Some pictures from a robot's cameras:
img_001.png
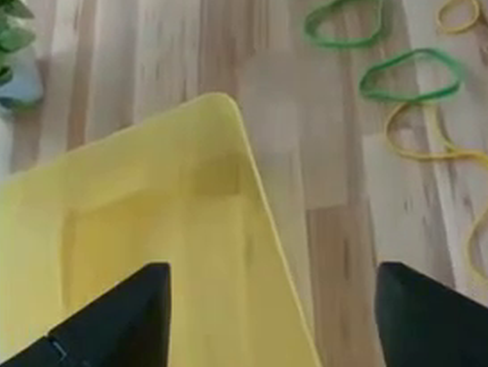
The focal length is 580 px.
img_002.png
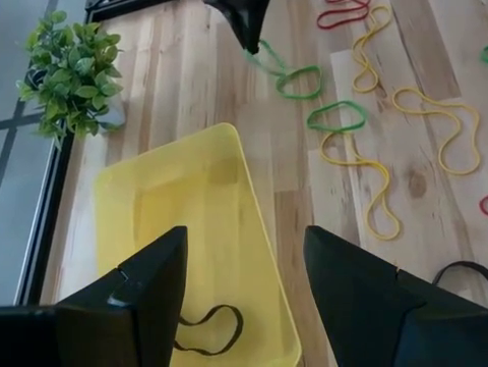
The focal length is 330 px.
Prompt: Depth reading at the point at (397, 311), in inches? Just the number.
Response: 2.5

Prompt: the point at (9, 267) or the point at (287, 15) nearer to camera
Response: point at (287, 15)

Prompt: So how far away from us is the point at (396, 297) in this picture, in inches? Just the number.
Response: 2.5

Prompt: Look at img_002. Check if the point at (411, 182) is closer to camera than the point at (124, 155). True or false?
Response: True.

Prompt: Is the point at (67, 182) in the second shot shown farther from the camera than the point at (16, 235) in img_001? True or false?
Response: True.

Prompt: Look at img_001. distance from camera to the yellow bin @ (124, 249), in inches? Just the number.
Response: 16.8

